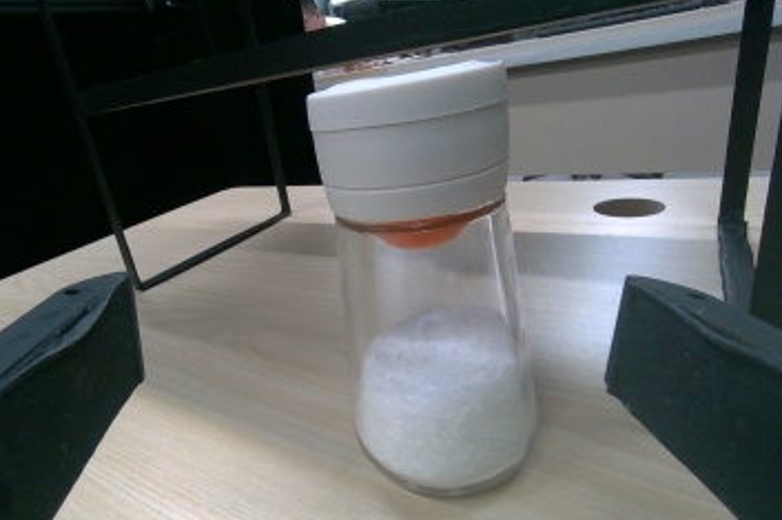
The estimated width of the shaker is 5.4 cm.
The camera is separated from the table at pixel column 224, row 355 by 27.7 cm.
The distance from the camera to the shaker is 13.6 cm.
